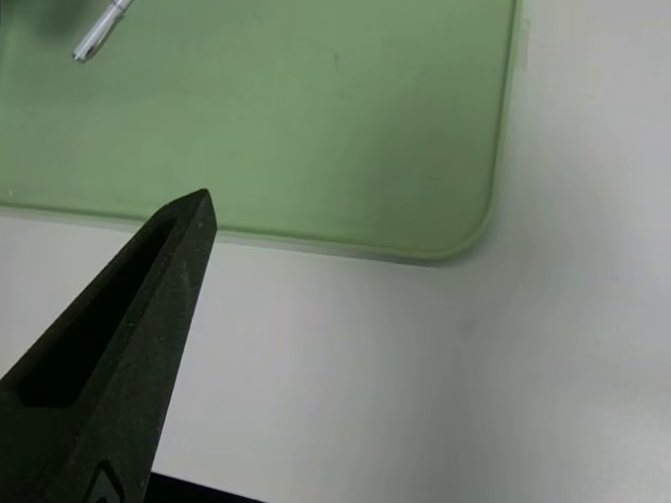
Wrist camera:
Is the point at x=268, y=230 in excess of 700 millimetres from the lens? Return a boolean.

False

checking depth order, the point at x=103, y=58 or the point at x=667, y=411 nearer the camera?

It looks like the point at x=667, y=411 is nearer.

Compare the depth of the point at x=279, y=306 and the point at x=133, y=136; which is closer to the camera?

That's the point at x=279, y=306.

